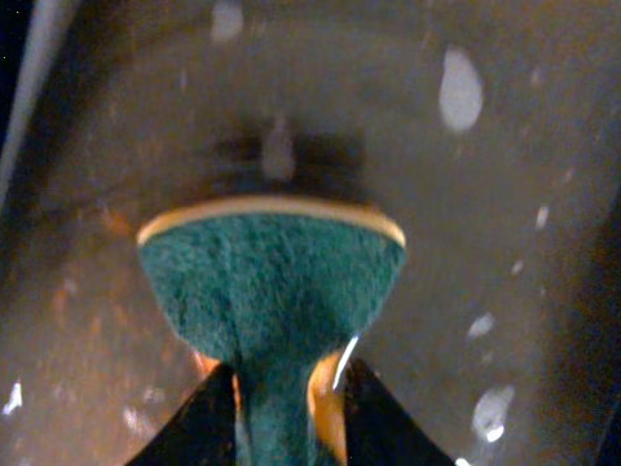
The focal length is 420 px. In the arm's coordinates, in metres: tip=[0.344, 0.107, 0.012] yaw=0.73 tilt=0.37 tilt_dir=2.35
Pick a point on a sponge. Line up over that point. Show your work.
Sponge: pixel (269, 277)
Where the gripper would land: (290, 382)
Offset right in the picture ≈ -0.004 m
Offset up in the picture ≈ 0.025 m
Picture right, in the arm's axes = (cos(yaw), sin(yaw)) = (cos(0.73), sin(0.73)) = (0.745, 0.667)
Picture up, in the arm's axes = (-sin(yaw), cos(yaw)) = (-0.667, 0.745)
Move = offset right × picture right + offset up × picture up = -0.004 × (0.745, 0.667) + 0.025 × (-0.667, 0.745) = (-0.020, 0.016) m
Goal = tip + move = (0.344, 0.107) + (-0.020, 0.016) = (0.324, 0.123) m
Length of the move = √((-0.020)² + 0.016²) = 0.026 m
Lined up before the move (within 0.02 m)? 0.026 ≥ 0.02, so no
